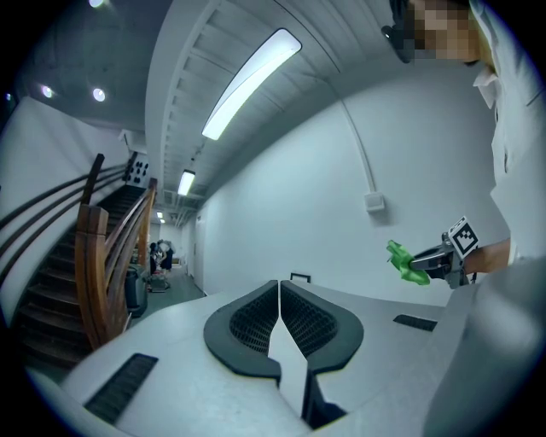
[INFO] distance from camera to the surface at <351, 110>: 65.9 cm.
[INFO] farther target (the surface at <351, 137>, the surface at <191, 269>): The surface at <191, 269>.
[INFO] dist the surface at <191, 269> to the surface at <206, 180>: 268.5 cm.
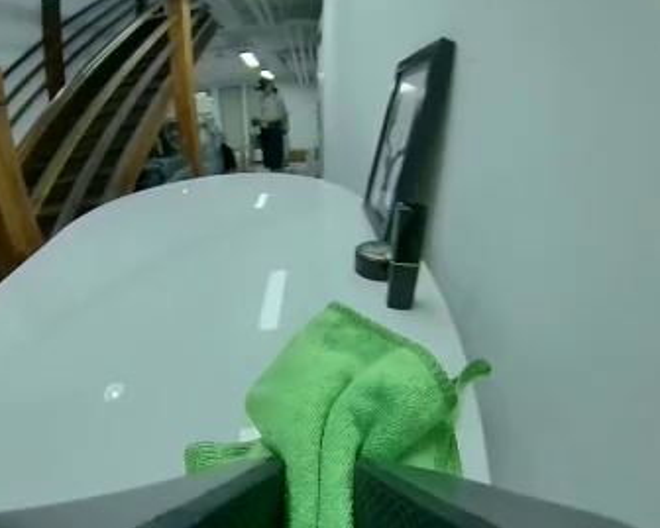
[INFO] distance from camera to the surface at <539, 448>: 10.7 cm.
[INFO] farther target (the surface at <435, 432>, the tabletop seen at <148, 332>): The tabletop seen at <148, 332>.
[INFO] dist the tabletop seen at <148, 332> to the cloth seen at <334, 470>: 16.6 cm.
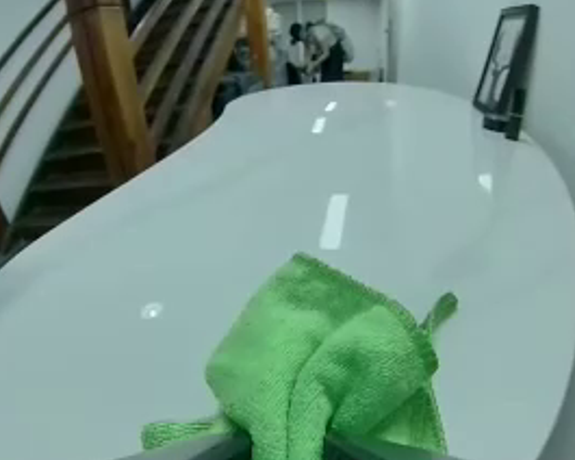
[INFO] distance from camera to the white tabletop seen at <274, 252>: 22.5 cm.
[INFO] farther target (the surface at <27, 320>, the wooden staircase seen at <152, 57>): The wooden staircase seen at <152, 57>.
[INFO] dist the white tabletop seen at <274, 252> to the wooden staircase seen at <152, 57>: 174.7 cm.
